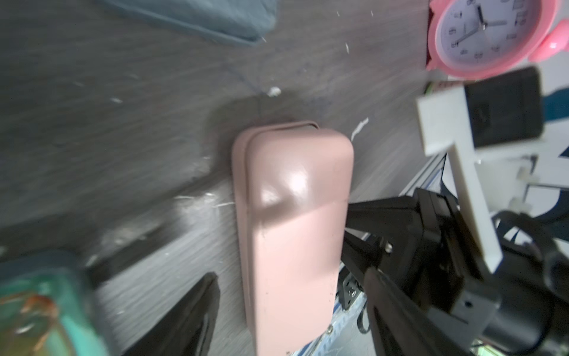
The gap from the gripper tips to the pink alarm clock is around 332 mm.
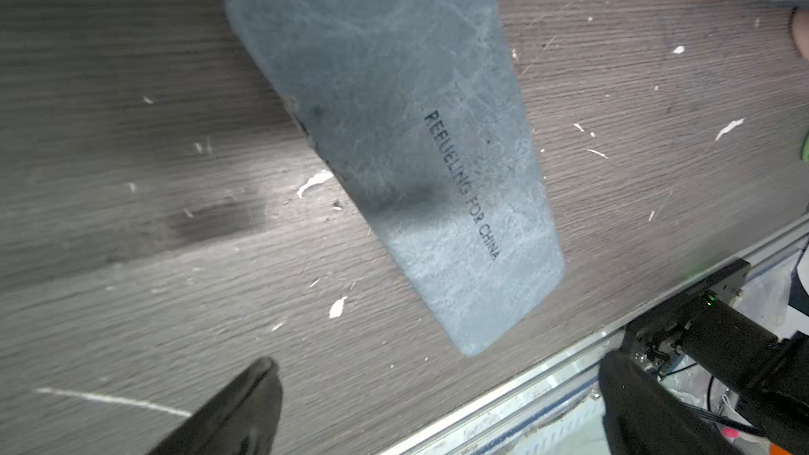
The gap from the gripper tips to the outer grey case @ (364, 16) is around 91 mm.
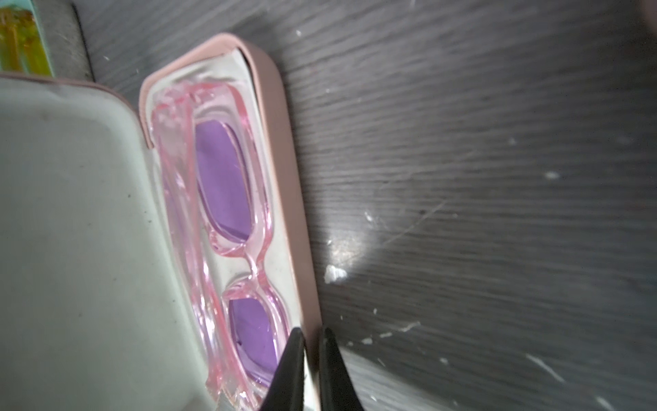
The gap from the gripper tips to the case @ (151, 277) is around 94 mm.
